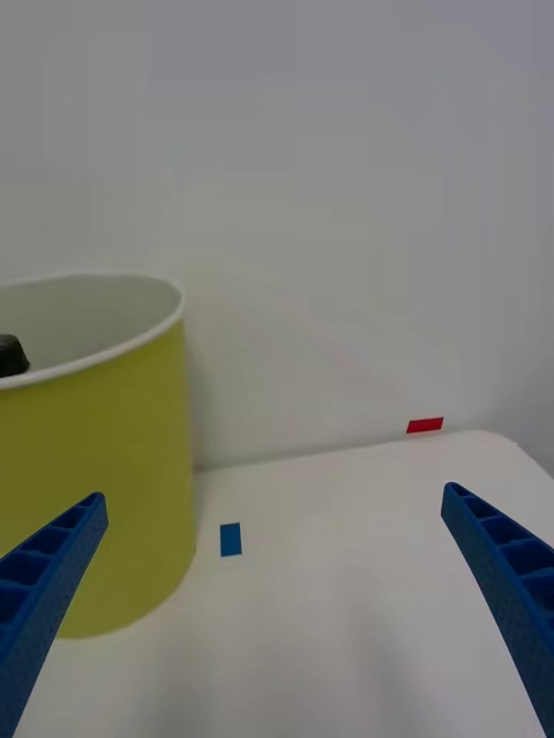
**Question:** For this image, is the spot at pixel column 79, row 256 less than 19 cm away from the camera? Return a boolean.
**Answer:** False

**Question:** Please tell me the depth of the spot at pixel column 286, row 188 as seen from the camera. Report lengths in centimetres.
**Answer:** 37.7 cm

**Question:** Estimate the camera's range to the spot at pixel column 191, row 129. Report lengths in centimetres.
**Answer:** 34.4 cm

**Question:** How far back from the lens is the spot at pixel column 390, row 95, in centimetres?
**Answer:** 35.7 cm

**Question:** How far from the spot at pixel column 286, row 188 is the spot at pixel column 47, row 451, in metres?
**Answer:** 0.272 m

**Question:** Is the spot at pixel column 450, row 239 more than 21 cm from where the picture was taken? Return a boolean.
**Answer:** True

